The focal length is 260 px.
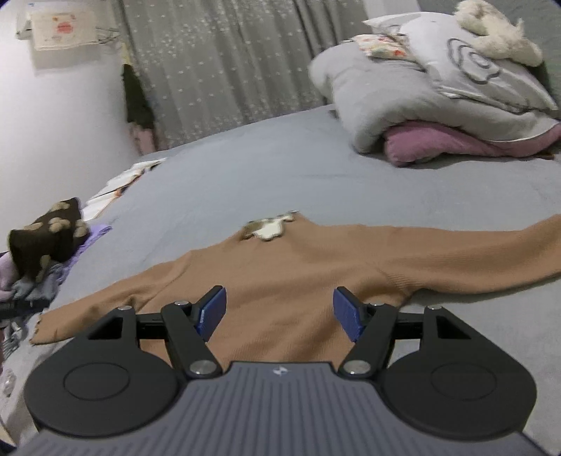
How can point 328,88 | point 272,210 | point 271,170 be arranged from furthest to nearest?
point 328,88, point 271,170, point 272,210

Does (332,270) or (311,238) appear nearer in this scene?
(332,270)

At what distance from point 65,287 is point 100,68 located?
2.60 m

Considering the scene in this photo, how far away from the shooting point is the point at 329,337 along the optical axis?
0.768 ft

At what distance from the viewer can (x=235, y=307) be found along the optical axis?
297 mm

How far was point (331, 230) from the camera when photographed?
1.198 ft

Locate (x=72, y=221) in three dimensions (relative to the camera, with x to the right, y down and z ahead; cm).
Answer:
(-68.7, -2.9, 65.7)

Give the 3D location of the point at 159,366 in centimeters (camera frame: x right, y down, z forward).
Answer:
(-3.1, 3.4, 5.4)

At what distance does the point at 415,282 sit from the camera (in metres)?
0.23

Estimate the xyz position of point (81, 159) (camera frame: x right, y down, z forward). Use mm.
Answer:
(-1731, -609, 1716)

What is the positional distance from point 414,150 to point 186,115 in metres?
2.51

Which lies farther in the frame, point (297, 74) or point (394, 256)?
point (297, 74)

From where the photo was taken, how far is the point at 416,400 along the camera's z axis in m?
0.04

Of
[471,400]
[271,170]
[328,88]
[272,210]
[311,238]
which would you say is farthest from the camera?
[328,88]

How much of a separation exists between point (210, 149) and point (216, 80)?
1.50 meters

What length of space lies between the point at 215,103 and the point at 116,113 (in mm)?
1063

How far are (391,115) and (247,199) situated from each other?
0.35 m

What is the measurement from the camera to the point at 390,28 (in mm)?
553

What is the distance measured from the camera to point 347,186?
482mm

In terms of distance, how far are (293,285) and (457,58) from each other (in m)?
0.56

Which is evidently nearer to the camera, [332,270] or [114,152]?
[332,270]

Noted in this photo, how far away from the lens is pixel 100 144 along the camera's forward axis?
193.0 cm

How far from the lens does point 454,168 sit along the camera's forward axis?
421 mm
